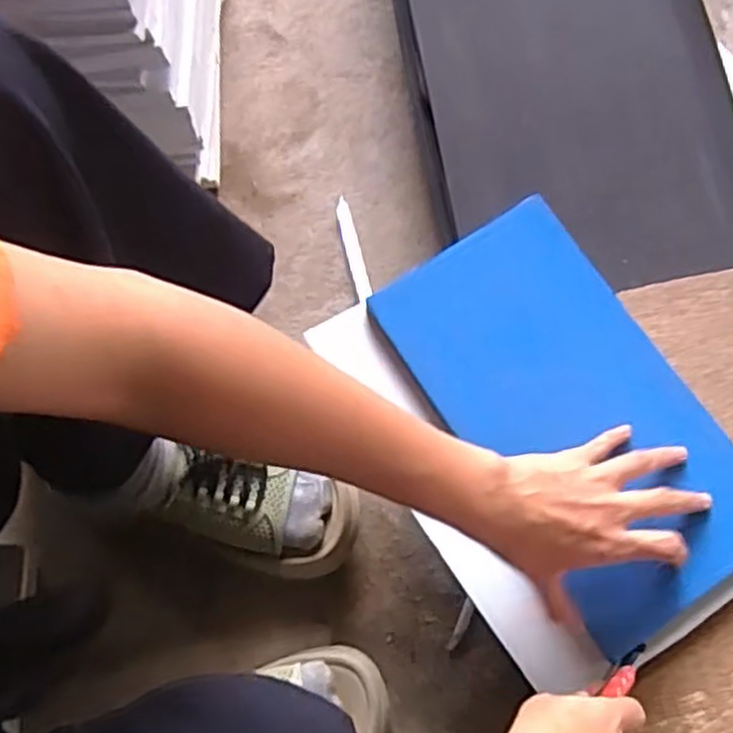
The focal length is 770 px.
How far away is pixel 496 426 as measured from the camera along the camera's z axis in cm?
51.0

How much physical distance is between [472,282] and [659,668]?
11.08 inches

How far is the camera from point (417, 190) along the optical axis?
2.262 feet

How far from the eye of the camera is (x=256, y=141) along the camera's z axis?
28.37 inches

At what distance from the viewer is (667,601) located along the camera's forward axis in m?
0.47

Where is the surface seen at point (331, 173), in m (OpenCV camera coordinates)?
(-0.027, -0.176, 0.700)

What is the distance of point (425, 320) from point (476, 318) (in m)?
0.04

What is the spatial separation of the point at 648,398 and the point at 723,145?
0.806 ft

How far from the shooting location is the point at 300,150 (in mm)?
712

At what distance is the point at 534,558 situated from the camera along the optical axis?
430 mm

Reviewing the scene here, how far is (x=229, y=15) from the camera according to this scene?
29.98 inches

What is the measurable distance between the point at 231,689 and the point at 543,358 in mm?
299

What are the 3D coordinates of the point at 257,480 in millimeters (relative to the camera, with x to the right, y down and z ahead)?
(-75, 81, 567)

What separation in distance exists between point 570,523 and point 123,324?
0.859 ft

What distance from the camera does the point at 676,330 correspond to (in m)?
0.54

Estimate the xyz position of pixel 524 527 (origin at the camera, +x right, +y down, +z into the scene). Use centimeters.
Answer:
(8.8, 8.7, 41.5)

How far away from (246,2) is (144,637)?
0.59 meters

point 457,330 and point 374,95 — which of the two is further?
point 374,95

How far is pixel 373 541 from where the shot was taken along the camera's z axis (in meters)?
0.60
